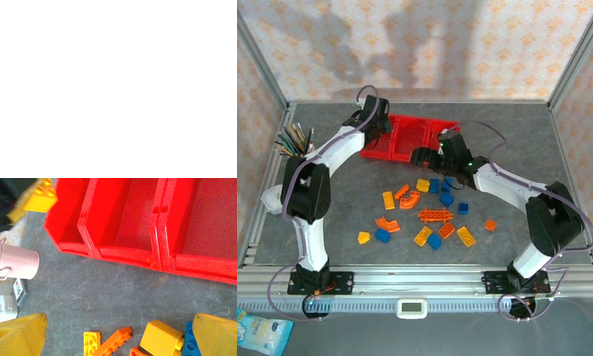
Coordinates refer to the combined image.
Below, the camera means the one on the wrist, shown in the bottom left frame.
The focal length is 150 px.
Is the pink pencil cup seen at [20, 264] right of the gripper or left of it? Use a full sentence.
To bring the tool in line with the pink pencil cup seen at [20, 264], nudge it left.
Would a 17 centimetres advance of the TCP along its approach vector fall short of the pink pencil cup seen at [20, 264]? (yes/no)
yes
